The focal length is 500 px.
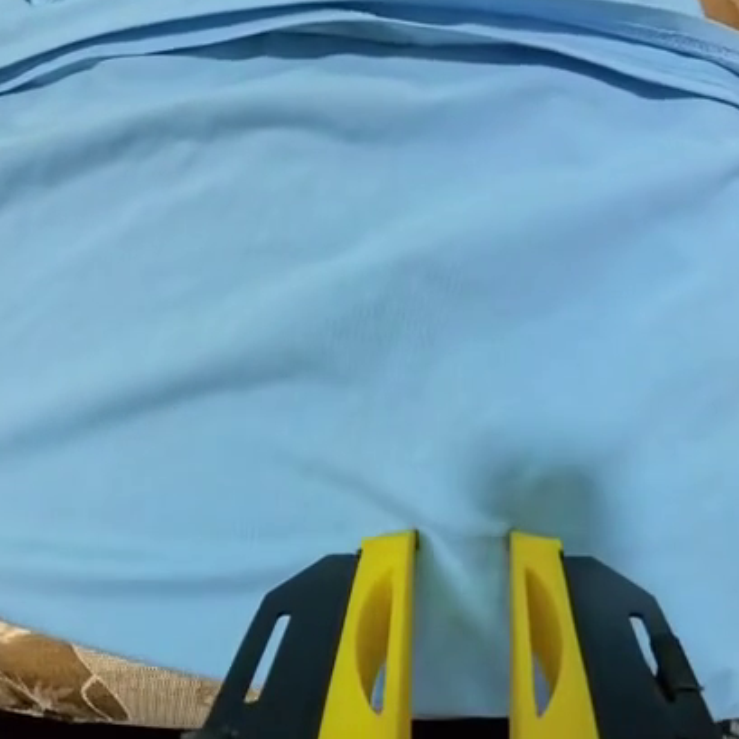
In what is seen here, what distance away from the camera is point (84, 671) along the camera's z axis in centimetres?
17.6

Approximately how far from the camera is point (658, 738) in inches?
2.03

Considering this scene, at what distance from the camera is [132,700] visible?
0.178m

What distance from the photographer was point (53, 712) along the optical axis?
19.9 centimetres

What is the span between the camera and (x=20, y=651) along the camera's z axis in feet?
0.586

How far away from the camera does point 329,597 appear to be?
94 millimetres

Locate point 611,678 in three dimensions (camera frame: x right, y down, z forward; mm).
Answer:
(40, 49, 64)

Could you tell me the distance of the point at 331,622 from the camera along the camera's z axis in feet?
0.284

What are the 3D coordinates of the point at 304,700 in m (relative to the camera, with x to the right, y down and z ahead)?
(-0.013, 0.052, 0.069)

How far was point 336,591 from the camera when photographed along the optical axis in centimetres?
9.5

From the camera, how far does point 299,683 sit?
7.3 cm
